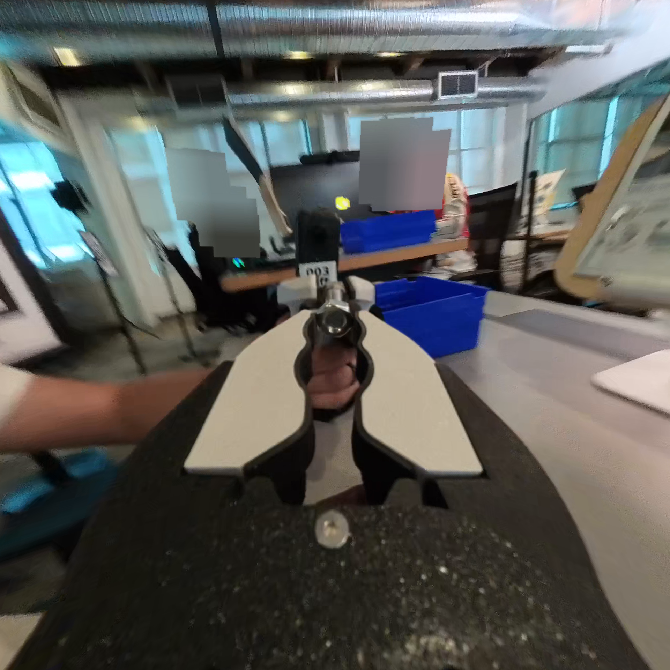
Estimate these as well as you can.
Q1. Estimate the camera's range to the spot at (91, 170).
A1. ~382.4 cm

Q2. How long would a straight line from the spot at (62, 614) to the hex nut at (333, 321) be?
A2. ~11.3 cm

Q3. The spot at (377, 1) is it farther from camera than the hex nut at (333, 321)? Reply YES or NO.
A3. YES

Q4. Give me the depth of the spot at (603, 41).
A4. ~356.7 cm

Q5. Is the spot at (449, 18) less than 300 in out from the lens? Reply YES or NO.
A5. YES

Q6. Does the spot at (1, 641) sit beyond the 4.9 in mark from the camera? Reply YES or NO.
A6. YES

